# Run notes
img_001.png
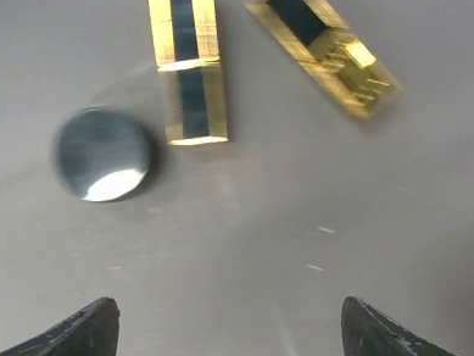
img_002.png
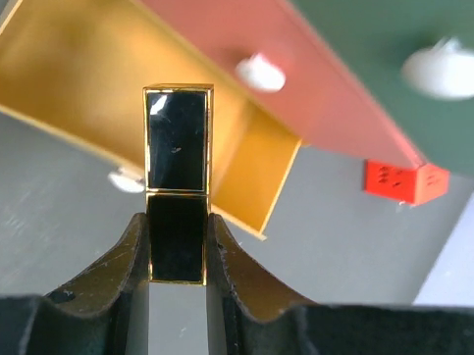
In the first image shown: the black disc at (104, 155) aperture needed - 4 cm.
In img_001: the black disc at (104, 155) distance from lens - 22 cm.
